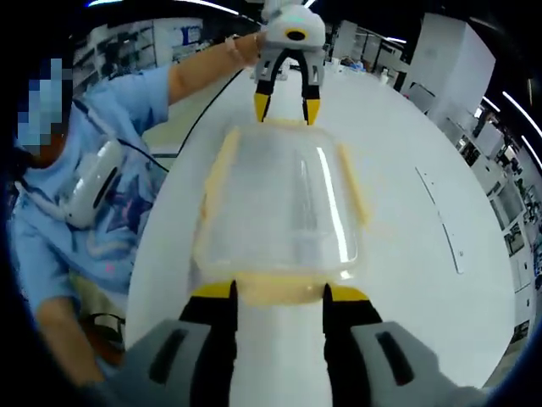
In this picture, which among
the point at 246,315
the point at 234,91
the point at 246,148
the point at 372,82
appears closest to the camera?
the point at 246,315

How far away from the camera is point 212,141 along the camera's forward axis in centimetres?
32.5

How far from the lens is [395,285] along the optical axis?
0.195 meters

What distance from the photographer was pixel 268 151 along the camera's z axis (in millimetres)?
246

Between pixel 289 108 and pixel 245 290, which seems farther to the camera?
pixel 289 108

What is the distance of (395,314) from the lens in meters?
0.170

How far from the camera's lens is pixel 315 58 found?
0.188 meters

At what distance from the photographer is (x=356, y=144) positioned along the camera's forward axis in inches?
14.67

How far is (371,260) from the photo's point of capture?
216 millimetres

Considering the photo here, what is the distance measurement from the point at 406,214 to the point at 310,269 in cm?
22.9

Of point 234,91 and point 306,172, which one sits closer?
point 306,172

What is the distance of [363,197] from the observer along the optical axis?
0.279m

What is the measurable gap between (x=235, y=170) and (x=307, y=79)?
166 millimetres

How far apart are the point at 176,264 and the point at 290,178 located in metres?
0.184

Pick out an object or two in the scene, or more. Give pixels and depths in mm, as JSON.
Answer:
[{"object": "lid", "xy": [284, 199], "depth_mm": 214}]

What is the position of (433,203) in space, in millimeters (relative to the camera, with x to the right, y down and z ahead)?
(353, -6, 299)

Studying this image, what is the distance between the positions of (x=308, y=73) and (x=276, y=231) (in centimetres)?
21.9

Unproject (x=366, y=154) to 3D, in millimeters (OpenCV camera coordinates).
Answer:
(191, -114, 354)
